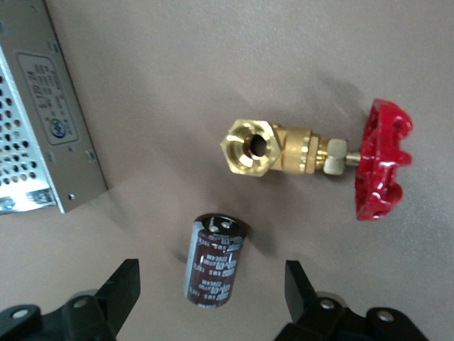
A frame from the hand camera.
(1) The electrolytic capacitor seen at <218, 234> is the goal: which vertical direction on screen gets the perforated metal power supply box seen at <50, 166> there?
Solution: Down.
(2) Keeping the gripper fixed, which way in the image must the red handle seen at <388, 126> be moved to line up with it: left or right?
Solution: Left.
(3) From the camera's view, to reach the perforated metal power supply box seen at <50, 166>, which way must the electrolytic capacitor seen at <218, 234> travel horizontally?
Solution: Left.
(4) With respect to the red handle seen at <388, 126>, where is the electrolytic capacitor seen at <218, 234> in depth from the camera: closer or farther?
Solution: Farther.
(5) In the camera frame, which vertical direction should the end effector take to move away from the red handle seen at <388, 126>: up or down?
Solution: Down.
